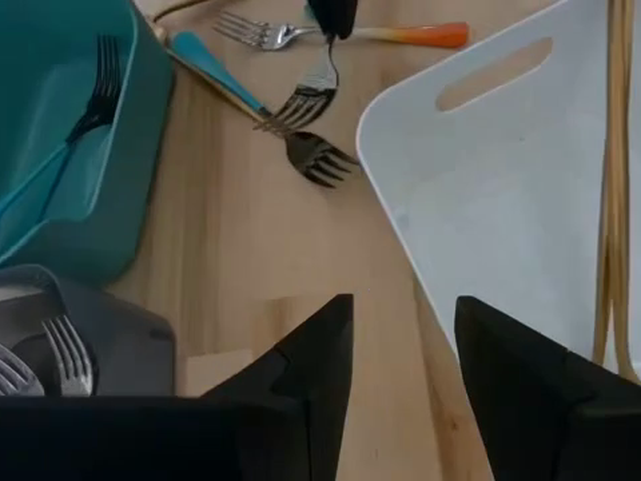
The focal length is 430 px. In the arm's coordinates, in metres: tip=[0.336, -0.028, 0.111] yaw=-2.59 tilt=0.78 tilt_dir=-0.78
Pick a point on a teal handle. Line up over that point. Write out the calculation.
Teal handle: pixel (187, 46)
Spot straight below the gripper: (447, 373)
Offset right in the image ~ -0.172 m
Offset up in the image ~ 0.232 m
Image right, in the arm's axes = (cos(yaw), sin(yaw)) = (cos(-2.59), sin(-2.59)) = (-0.852, -0.524)
Image up, in the arm's axes = (-sin(yaw), cos(yaw)) = (0.524, -0.852)
Move = offset right * image right + offset up * image up = -0.172 * (-0.852, -0.524) + 0.232 * (0.524, -0.852) = (0.268, -0.108) m
New position = tip + move = (0.336, -0.028) + (0.268, -0.108) = (0.604, -0.136) m
Length of the move = sqrt(0.268**2 + (-0.108)**2) = 0.289 m
Already lined up (within 0.02 m)? 0.289 >= 0.02, so no
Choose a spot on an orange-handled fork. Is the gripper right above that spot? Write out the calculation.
Orange-handled fork: pixel (265, 35)
Spot straight below the gripper: (447, 373)
Offset right in the image ~ -0.112 m
Offset up in the image ~ 0.231 m
Image right, in the arm's axes = (cos(yaw), sin(yaw)) = (cos(-2.59), sin(-2.59)) = (-0.852, -0.524)
Image up, in the arm's axes = (-sin(yaw), cos(yaw)) = (0.524, -0.852)
Move = offset right * image right + offset up * image up = -0.112 * (-0.852, -0.524) + 0.231 * (0.524, -0.852) = (0.216, -0.138) m
New position = tip + move = (0.336, -0.028) + (0.216, -0.138) = (0.552, -0.166) m
Length of the move = sqrt(0.216**2 + (-0.138)**2) = 0.256 m
Lined up (within 0.02 m)? 0.256 >= 0.02, so no
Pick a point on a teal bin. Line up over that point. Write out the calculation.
Teal bin: pixel (18, 44)
Spot straight below the gripper: (447, 373)
Offset right in the image ~ -0.273 m
Offset up in the image ~ 0.216 m
Image right, in the arm's axes = (cos(yaw), sin(yaw)) = (cos(-2.59), sin(-2.59)) = (-0.852, -0.524)
Image up, in the arm's axes = (-sin(yaw), cos(yaw)) = (0.524, -0.852)
Move = offset right * image right + offset up * image up = -0.273 * (-0.852, -0.524) + 0.216 * (0.524, -0.852) = (0.346, -0.041) m
New position = tip + move = (0.336, -0.028) + (0.346, -0.041) = (0.682, -0.069) m
Length of the move = sqrt(0.346**2 + (-0.041)**2) = 0.348 m
Already lined up (within 0.02 m)? 0.348 >= 0.02, so no
